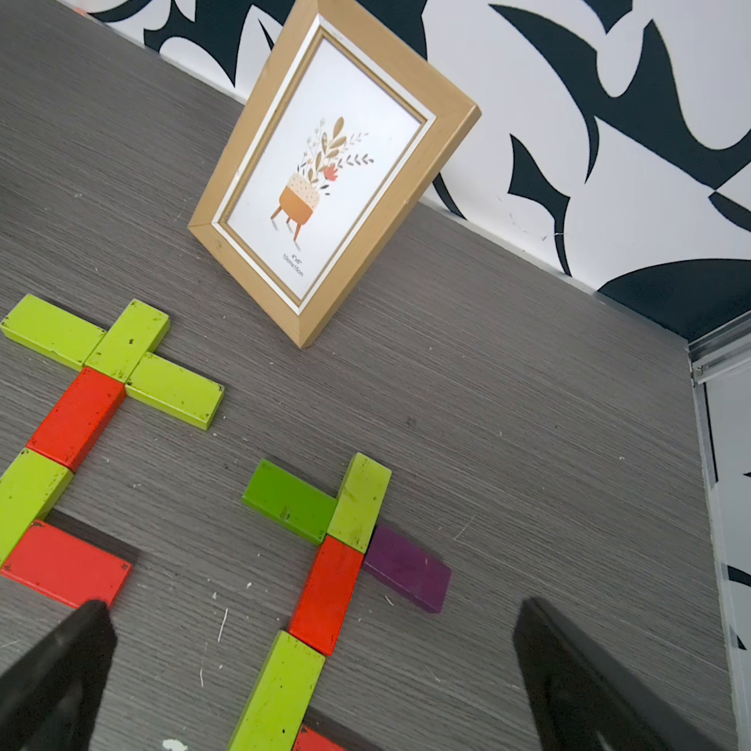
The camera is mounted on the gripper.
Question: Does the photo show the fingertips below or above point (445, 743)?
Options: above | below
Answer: above

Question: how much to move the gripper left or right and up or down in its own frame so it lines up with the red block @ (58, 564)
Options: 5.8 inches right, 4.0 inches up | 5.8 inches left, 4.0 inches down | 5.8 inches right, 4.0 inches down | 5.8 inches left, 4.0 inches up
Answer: 5.8 inches left, 4.0 inches down

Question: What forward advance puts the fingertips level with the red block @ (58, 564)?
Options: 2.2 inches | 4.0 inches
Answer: 4.0 inches

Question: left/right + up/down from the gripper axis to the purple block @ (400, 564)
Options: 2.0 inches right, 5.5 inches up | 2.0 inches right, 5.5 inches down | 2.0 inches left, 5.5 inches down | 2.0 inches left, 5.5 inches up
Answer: 2.0 inches right, 5.5 inches down

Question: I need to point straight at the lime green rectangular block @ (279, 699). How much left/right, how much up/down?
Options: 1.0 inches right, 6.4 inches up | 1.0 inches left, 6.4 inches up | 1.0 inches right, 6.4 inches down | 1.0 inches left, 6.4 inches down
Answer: 1.0 inches left, 6.4 inches down

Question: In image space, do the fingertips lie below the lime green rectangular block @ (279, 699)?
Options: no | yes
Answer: no

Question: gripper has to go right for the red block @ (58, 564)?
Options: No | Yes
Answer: No

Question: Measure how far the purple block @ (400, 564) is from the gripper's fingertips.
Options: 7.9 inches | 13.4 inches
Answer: 7.9 inches

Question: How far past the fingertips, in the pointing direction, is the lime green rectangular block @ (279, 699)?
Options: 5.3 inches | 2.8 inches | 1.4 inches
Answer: 2.8 inches

